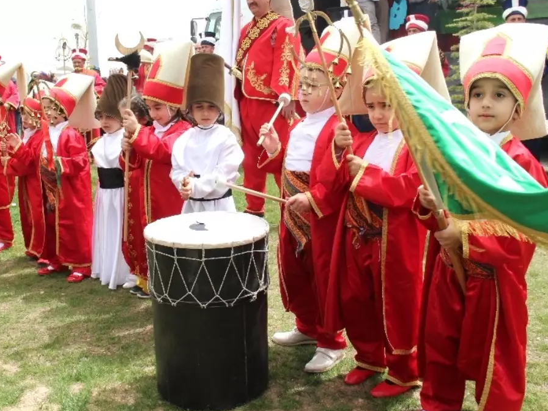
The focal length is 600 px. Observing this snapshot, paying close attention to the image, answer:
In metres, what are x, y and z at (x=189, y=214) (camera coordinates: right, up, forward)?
(-0.49, -0.05, 3.45)

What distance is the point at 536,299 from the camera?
14.8 ft

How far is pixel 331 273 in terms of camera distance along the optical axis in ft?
10.6

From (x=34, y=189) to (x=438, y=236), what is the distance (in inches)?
174

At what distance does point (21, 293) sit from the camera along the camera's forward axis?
16.8 feet

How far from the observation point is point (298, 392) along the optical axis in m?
3.31

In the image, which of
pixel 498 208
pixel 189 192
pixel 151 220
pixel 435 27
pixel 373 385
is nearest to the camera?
pixel 498 208

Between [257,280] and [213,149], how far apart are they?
1.29 meters

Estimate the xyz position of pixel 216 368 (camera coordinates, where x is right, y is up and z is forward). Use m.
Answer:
(-0.29, -0.83, 3.08)

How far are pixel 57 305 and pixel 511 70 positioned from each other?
3818 millimetres

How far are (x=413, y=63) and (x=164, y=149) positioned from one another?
2.13 m

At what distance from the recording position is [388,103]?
188cm

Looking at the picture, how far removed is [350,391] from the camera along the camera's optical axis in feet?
10.9

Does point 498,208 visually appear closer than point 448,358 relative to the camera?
Yes

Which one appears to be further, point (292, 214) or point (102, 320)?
point (102, 320)

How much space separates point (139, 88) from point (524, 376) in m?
7.83

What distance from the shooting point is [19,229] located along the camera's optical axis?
7.40m

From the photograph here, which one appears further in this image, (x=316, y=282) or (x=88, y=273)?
(x=88, y=273)

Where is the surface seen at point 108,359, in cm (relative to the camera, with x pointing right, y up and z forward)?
(-104, -97, 377)

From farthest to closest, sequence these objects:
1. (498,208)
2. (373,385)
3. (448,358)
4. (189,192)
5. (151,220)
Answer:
1. (151,220)
2. (189,192)
3. (373,385)
4. (448,358)
5. (498,208)

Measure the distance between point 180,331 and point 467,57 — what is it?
1916 millimetres

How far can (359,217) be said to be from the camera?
3.15m

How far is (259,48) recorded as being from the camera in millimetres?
5129
